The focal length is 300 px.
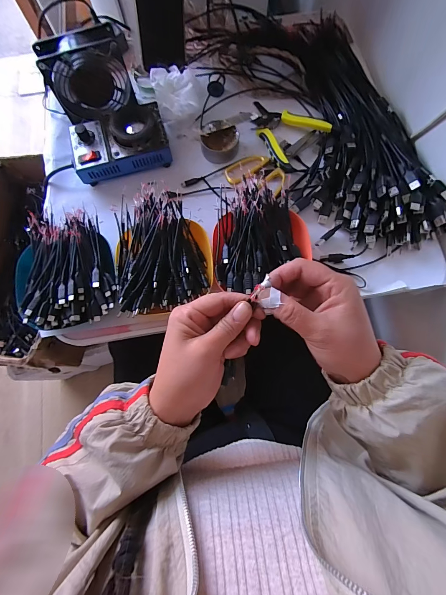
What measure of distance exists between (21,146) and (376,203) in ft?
4.413

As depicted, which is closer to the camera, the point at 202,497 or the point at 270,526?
the point at 270,526

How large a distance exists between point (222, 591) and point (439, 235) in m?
0.495

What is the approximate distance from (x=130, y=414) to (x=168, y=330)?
8.0cm

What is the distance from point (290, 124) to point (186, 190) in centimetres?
20.9

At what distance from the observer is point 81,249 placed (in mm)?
417

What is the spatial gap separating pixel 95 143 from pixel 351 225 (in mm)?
417

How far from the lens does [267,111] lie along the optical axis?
1.691ft

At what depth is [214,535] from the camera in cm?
22.3

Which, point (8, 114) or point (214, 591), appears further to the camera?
point (8, 114)

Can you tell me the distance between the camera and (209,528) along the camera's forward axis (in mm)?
228

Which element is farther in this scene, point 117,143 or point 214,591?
point 117,143

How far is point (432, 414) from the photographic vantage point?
23.7 centimetres

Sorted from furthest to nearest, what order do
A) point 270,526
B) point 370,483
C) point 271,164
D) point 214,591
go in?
1. point 271,164
2. point 370,483
3. point 270,526
4. point 214,591

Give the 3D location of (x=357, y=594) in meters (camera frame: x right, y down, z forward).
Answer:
(0.070, 0.155, 0.154)

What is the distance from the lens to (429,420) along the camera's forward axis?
0.238m

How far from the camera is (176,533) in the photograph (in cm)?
21.9

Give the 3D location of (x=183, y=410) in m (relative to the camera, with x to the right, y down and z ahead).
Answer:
(-0.034, 0.098, 0.258)

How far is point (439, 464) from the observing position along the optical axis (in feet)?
0.829

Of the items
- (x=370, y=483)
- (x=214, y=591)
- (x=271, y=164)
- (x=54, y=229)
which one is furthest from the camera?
(x=271, y=164)

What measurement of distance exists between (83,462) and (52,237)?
0.992 feet

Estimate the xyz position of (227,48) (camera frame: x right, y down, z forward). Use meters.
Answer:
(0.007, -0.421, 0.502)

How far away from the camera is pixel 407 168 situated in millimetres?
444
